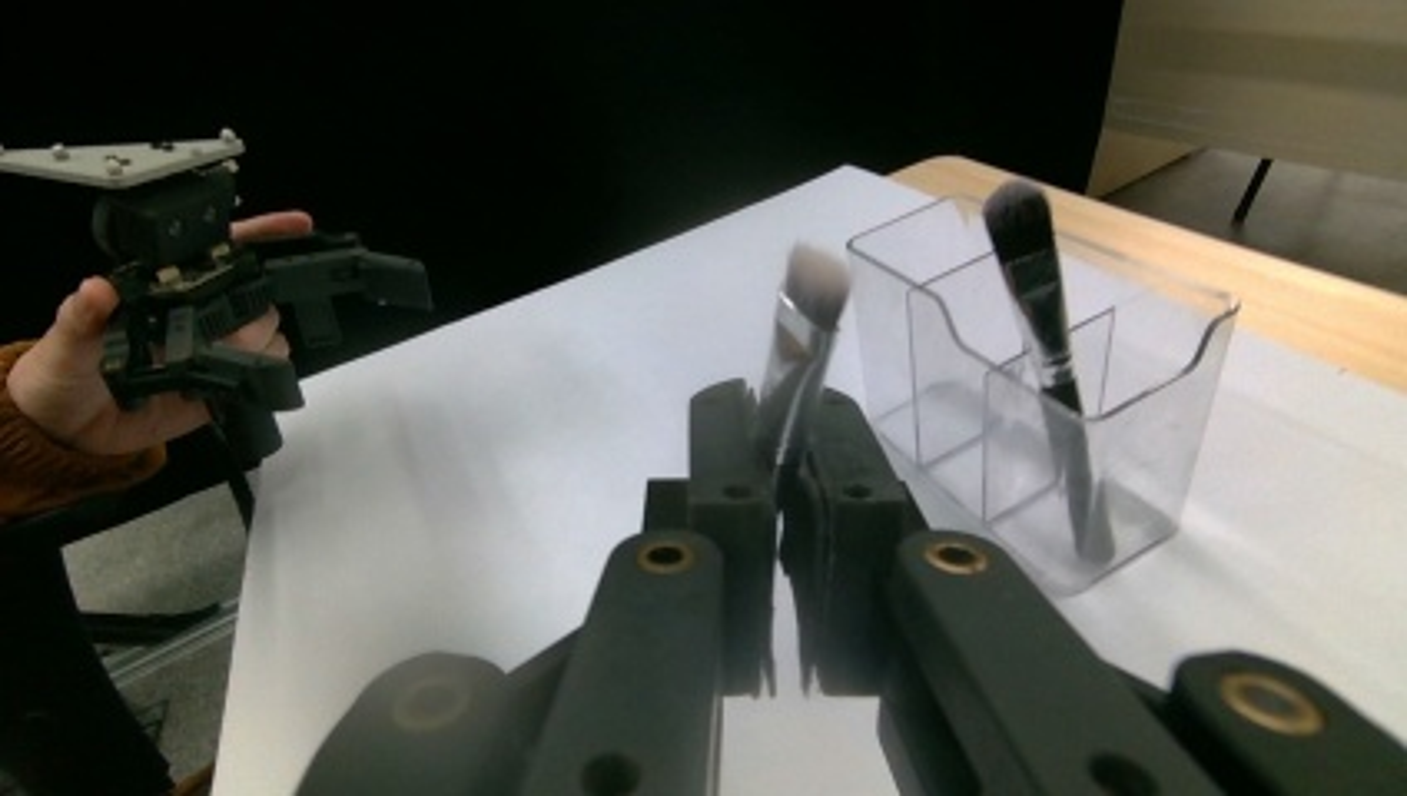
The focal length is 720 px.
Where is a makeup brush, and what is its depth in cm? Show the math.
Location: (1017, 207)
Edge pixels: (1008, 184), (1111, 551)
Size in the image = √((1111 - 1008)² + (551 - 184)²) = 381 px
Real size ≈ 13.3 cm
Depth = focal length · real size / size in the image = 720 · 13.3 / 381 = 25.1 cm
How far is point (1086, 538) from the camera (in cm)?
24.5
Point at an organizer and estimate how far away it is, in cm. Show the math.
Location: (963, 416)
Edge pixels: (860, 341), (1191, 460)
Size in the image = √((1191 - 860)² + (460 - 341)²) = 352 px
Real size ≈ 13.0 cm
Depth = focal length · real size / size in the image = 720 · 13.0 / 352 = 26.6 cm
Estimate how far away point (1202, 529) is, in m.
0.269
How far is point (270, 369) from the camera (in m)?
0.278
